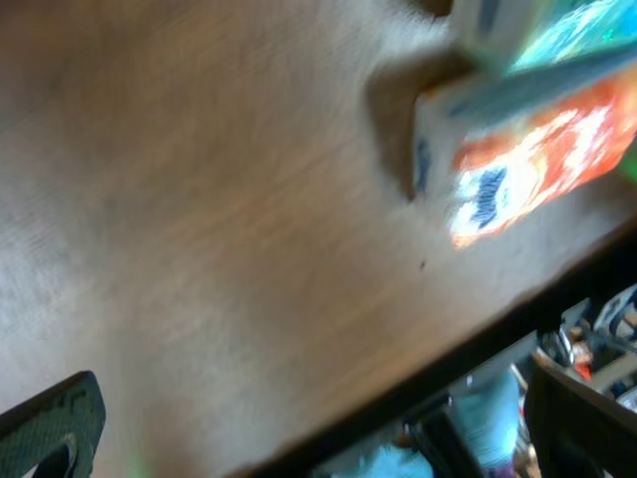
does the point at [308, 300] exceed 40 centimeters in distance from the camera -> No.
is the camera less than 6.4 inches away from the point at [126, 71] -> Yes.
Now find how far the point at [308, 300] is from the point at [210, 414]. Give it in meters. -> 0.092 meters.
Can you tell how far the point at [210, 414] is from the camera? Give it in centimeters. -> 22.1 centimeters.
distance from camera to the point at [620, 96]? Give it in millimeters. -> 122 millimeters.
